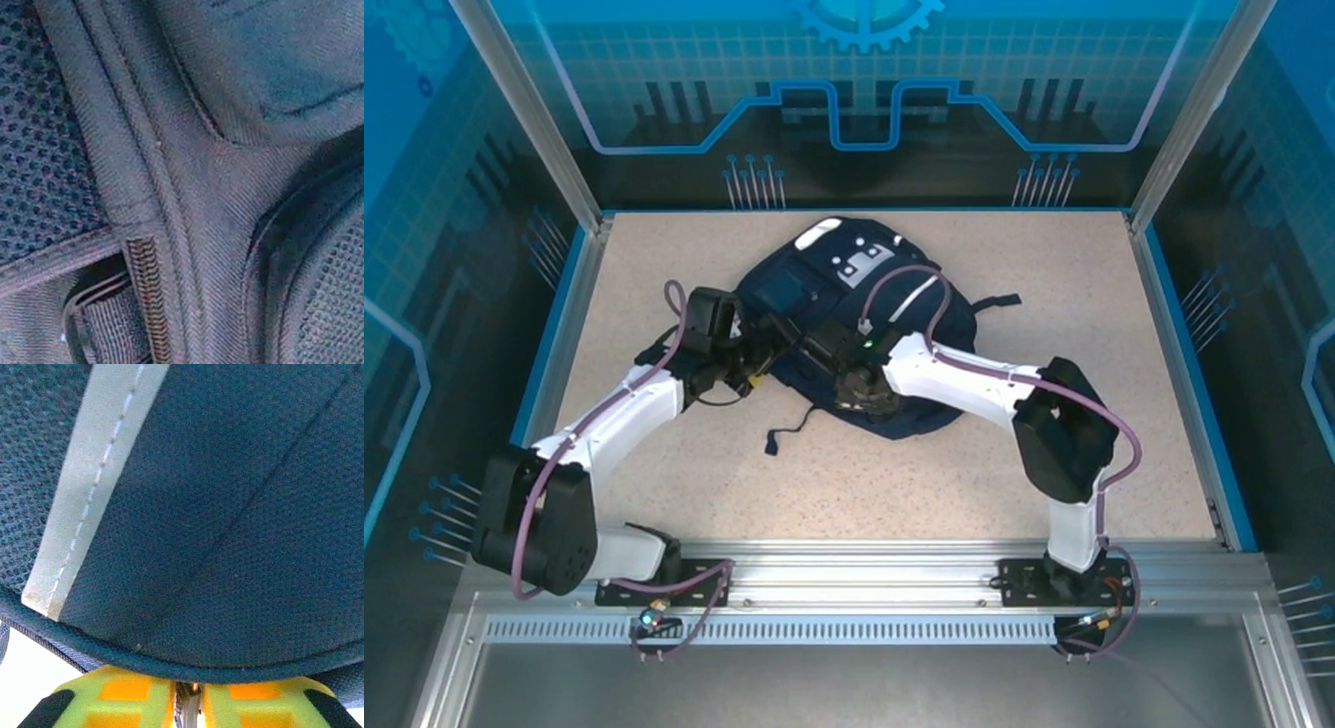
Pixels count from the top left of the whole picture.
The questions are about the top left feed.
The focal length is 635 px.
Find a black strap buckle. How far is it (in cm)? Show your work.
Position in the image: (101, 330)
Opposite edges: (66, 338), (140, 314)
Apparent span = √((140 − 66)² + (338 − 314)²) = 78 px
True span ≈ 1.9 cm
Distance = focal length × true span ÷ apparent span = 635 × 1.9 ÷ 78 = 15.5 cm
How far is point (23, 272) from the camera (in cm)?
13.3
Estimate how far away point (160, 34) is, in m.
0.131
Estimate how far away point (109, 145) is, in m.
0.132
